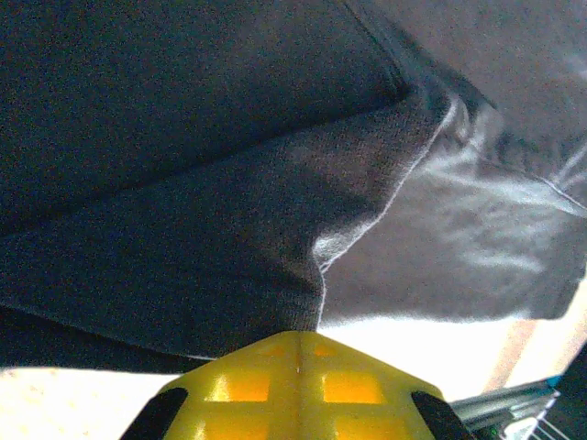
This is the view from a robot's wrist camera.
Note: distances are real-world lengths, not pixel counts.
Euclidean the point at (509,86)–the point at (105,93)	200mm
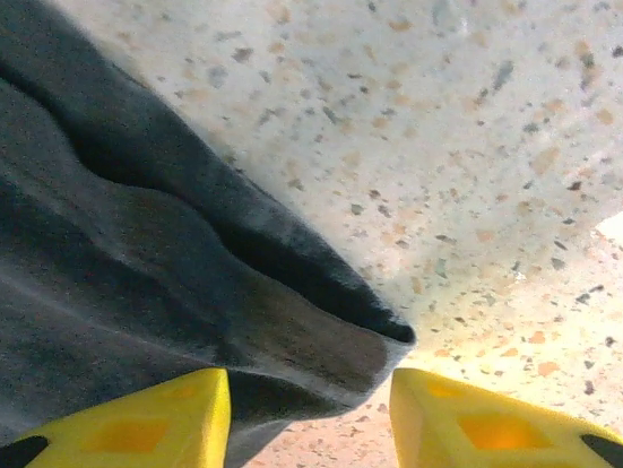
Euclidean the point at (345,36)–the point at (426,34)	13mm
